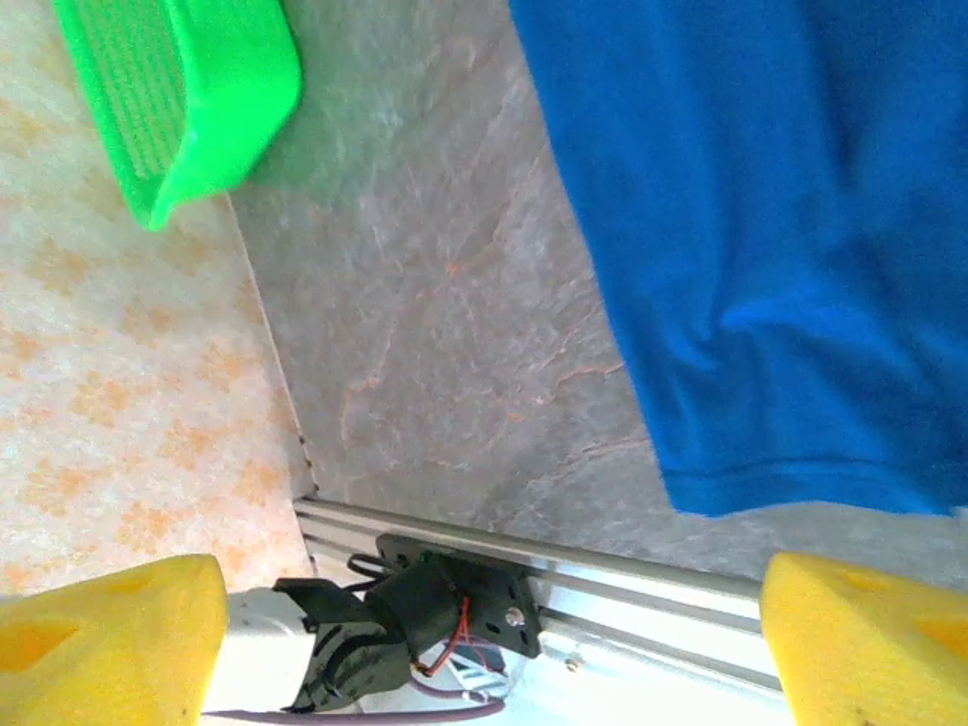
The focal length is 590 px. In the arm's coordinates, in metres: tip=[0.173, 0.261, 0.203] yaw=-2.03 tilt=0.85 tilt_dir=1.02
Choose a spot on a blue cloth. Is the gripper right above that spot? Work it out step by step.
Blue cloth: at (761, 155)
Going straight down, the gripper lands at: (882, 328)
Error right in the picture ≈ -0.052 m
Error up in the picture ≈ 0.056 m
Picture right, in the arm's axes = (cos(yaw), sin(yaw)) = (cos(-2.03), sin(-2.03)) = (-0.443, -0.896)
Picture up, in the arm's axes = (-sin(yaw), cos(yaw)) = (0.896, -0.443)
Move = error right × picture right + error up × picture up = -0.052 × (-0.443, -0.896) + 0.056 × (0.896, -0.443) = (0.073, 0.022) m
Goal = tip + move = (0.173, 0.261) + (0.073, 0.022) = (0.246, 0.283) m
Length of the move = √(0.073² + 0.022²) = 0.076 m
Lined up (within 0.02 m)? 0.076 ≥ 0.02, so no
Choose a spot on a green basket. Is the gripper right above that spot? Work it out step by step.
Green basket: at (189, 82)
Going straight down, the gripper lands at: (882, 328)
Error right in the picture ≈ -0.377 m
Error up in the picture ≈ 0.091 m
Picture right, in the arm's axes = (cos(yaw), sin(yaw)) = (cos(-2.03), sin(-2.03)) = (-0.443, -0.896)
Picture up, in the arm's axes = (-sin(yaw), cos(yaw)) = (0.896, -0.443)
Move = error right × picture right + error up × picture up = -0.377 × (-0.443, -0.896) + 0.091 × (0.896, -0.443) = (0.249, 0.297) m
Goal = tip + move = (0.173, 0.261) + (0.249, 0.297) = (0.422, 0.558) m
Length of the move = √(0.249² + 0.297²) = 0.388 m
Lined up (within 0.02 m)? 0.388 ≥ 0.02, so no
